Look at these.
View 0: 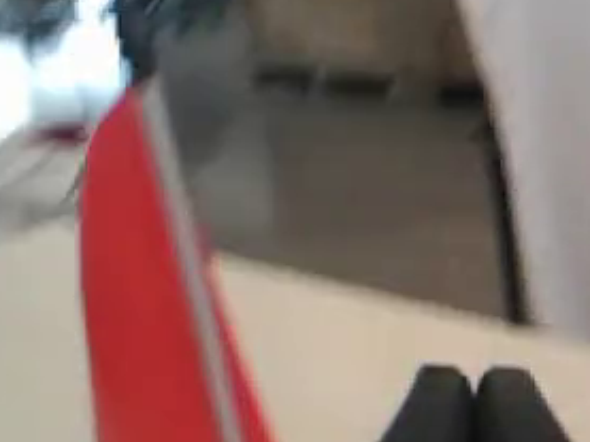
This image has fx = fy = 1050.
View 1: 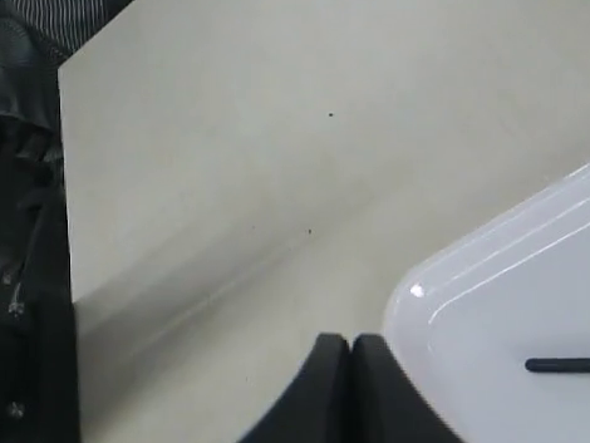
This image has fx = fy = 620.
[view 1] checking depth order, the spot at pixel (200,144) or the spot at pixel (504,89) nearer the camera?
the spot at pixel (504,89)

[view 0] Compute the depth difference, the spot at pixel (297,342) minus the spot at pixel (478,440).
59.0 cm

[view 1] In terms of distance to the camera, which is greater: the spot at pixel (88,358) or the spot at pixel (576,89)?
the spot at pixel (88,358)

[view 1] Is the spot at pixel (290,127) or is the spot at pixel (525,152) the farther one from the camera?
the spot at pixel (290,127)

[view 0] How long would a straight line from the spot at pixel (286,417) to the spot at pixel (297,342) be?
9.2 cm

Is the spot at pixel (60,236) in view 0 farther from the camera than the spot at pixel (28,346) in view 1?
yes

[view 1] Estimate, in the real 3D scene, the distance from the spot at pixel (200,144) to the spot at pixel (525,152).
23.3 cm

